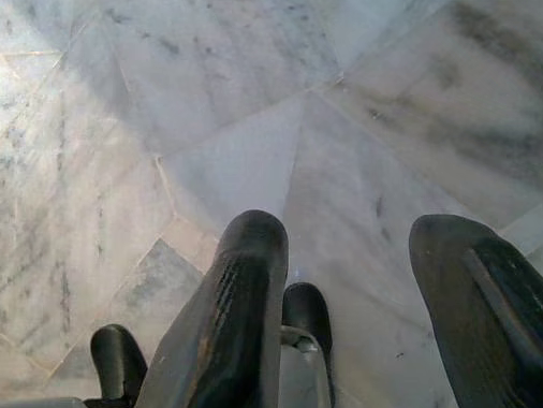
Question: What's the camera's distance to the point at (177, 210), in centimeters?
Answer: Close to 67.9 cm.

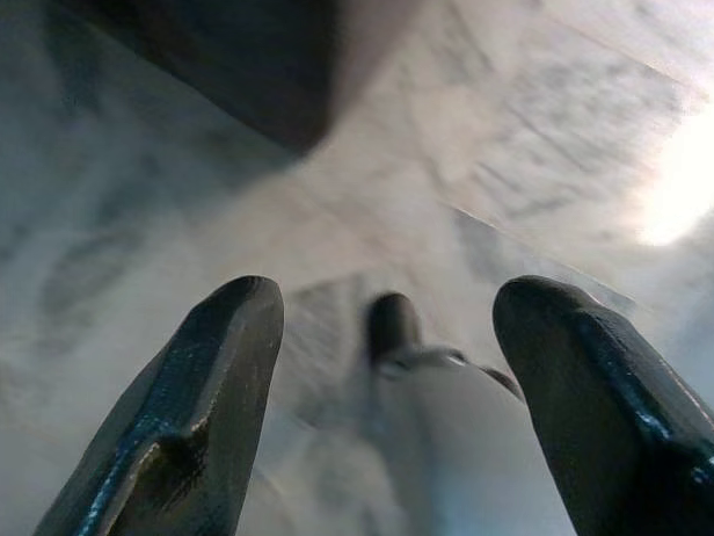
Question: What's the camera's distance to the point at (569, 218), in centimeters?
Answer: Close to 65.1 cm.

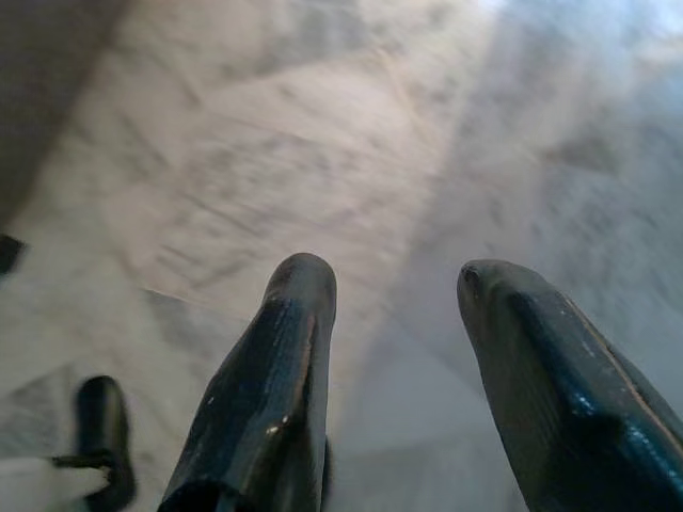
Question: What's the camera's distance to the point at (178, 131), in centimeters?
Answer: Close to 80.2 cm.

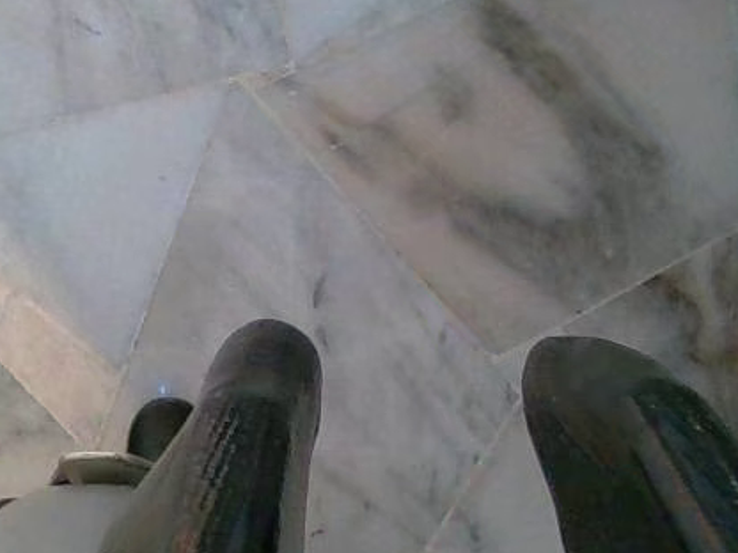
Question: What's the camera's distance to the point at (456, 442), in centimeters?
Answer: Close to 66.1 cm.

